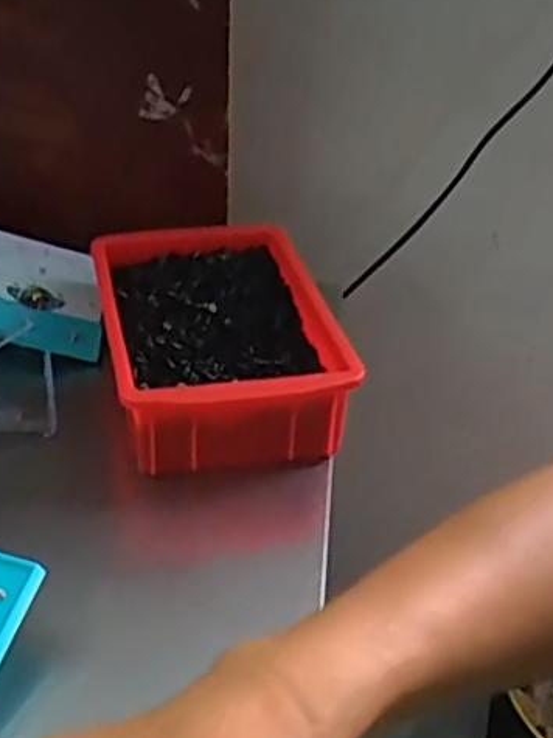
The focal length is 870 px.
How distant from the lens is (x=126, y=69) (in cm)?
61.2

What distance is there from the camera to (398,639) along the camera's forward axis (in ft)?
0.842

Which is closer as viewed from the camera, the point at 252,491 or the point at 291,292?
the point at 252,491

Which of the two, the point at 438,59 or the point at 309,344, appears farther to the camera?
the point at 438,59

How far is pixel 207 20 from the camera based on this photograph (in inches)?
23.02

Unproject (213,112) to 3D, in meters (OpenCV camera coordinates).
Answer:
(-0.045, -0.175, 0.621)

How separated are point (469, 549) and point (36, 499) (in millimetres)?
270

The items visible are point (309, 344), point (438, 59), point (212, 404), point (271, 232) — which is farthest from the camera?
point (438, 59)

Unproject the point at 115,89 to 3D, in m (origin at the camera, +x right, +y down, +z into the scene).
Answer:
(-0.112, -0.192, 0.620)

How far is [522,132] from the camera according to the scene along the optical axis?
0.761 m

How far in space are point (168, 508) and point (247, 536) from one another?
48mm

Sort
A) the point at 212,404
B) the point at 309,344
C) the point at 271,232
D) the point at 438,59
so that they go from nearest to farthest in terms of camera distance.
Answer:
1. the point at 212,404
2. the point at 309,344
3. the point at 271,232
4. the point at 438,59

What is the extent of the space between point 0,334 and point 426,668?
15.48 inches

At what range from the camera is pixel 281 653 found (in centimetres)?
24.8

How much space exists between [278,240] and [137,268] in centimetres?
9.8

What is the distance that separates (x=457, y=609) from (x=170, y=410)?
0.742 feet

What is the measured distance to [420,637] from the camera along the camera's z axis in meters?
0.261

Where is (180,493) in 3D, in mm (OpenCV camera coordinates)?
(-55, 71, 492)

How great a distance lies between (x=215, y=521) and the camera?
49.3 cm

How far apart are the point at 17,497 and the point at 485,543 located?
27.8 cm

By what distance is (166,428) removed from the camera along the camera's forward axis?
1.538ft

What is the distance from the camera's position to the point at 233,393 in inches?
18.48

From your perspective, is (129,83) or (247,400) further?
(129,83)
